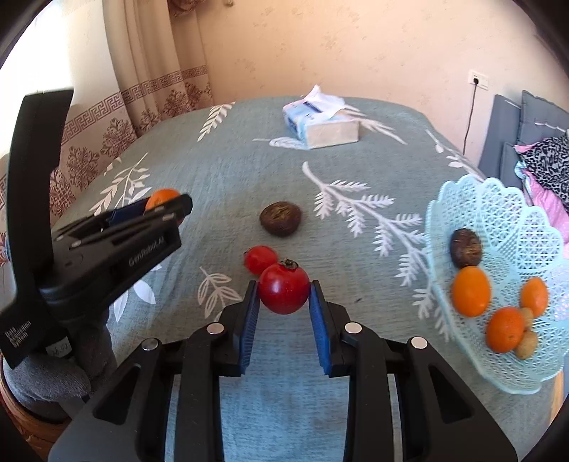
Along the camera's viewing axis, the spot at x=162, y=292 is 7.3 inches out.
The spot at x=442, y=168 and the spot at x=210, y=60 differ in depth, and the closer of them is the spot at x=442, y=168.
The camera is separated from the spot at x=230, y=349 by 2.7 inches.
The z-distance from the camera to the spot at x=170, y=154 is 15.2 inches.
